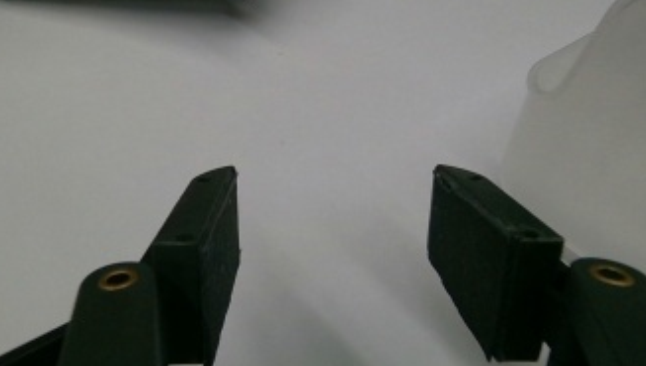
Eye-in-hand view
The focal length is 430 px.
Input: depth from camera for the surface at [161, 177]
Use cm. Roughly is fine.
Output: Depth: 18 cm.
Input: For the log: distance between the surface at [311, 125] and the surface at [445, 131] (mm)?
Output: Roughly 63 mm in a straight line.
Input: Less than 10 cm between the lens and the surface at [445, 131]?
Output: no
